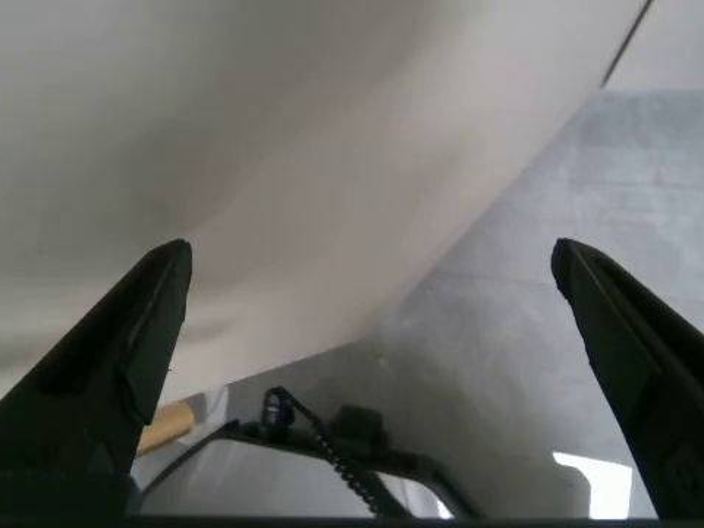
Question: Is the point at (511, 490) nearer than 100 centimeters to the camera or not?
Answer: Yes.

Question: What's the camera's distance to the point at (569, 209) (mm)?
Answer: 671 millimeters.

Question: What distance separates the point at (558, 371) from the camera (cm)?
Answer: 65.9 centimeters.

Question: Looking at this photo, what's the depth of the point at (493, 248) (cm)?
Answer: 69.3 centimeters.

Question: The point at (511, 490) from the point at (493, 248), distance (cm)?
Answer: 33.7 centimeters.

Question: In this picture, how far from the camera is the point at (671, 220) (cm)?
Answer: 63.8 centimeters.

